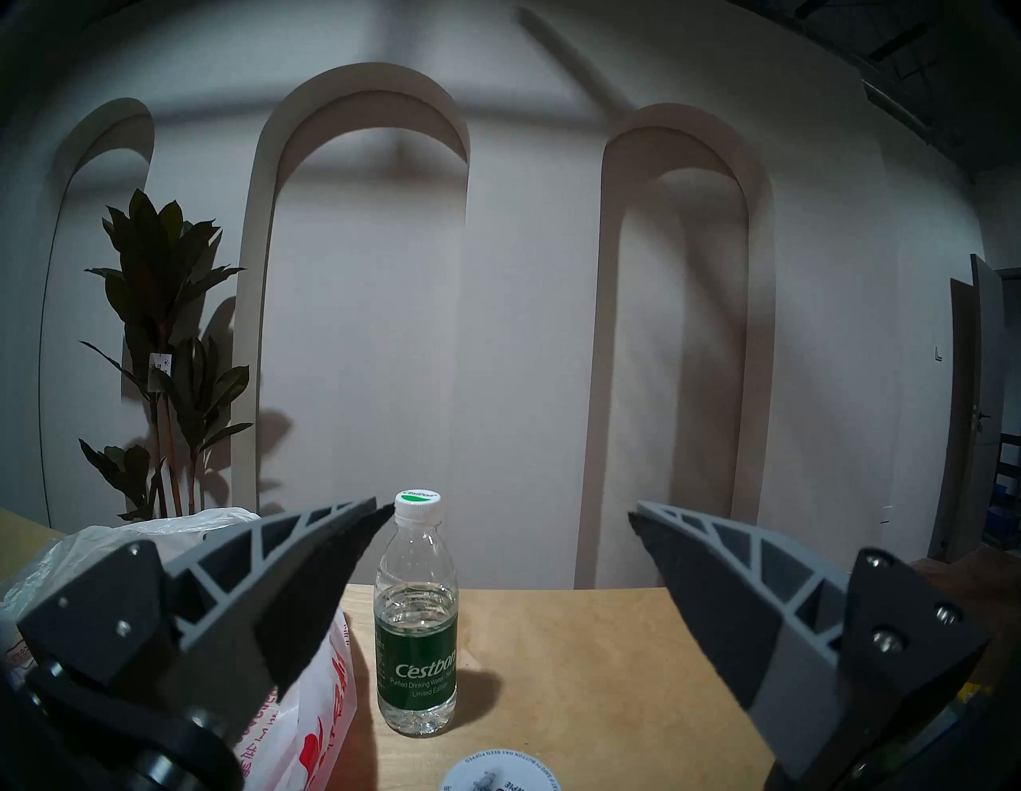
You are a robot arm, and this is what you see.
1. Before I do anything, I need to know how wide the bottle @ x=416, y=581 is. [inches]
approx. 2.3 inches
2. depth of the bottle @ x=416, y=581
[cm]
approx. 25.7 centimeters
